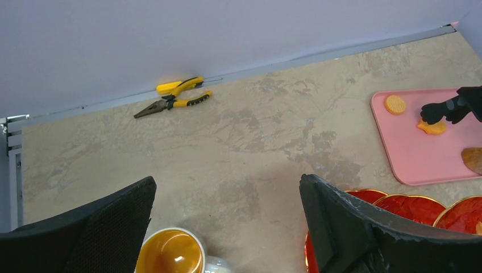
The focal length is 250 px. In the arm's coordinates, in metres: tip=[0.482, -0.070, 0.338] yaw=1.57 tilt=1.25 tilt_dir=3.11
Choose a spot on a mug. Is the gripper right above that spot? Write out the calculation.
Mug: at (173, 253)
Spot straight below the gripper: (221, 224)
Gap right in the picture: about -0.079 m
Gap up in the picture: about -0.048 m
Picture right, in the arm's axes = (cos(yaw), sin(yaw)) = (cos(1.57), sin(1.57)) = (0.001, 1.000)
Picture up, in the arm's axes = (-sin(yaw), cos(yaw)) = (-1.000, 0.001)
Move = gap right * picture right + gap up * picture up = -0.079 * (0.001, 1.000) + (-0.048) * (-1.000, 0.001) = (0.048, -0.079) m
Target = tip + move = (0.482, -0.070) + (0.048, -0.079) = (0.530, -0.149) m
Length of the move = sqrt(0.048^2 + (-0.079)^2) = 0.092 m
Lined up (within 0.02 m)? 0.092 >= 0.02, so no
